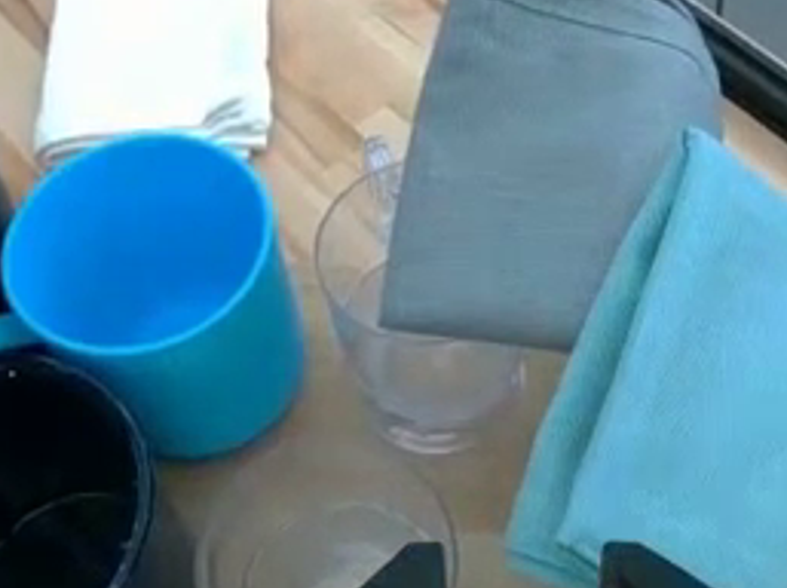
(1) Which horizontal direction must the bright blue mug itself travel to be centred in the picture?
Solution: right
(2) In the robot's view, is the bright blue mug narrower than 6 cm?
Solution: no
